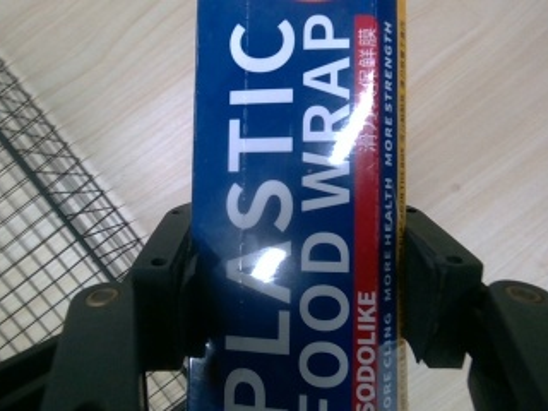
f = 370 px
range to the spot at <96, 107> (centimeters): 24
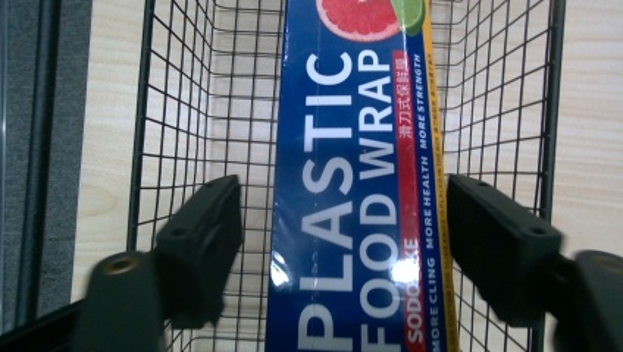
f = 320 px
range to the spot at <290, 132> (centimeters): 8
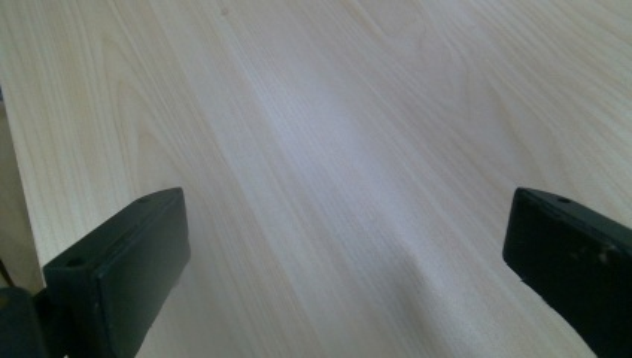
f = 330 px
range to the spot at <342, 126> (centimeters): 18
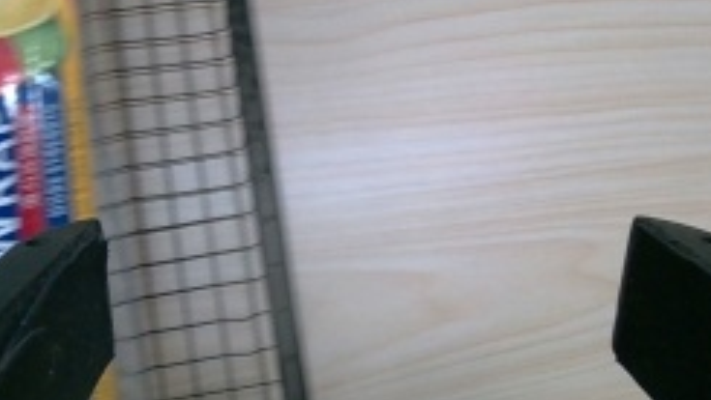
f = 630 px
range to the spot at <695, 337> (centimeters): 8
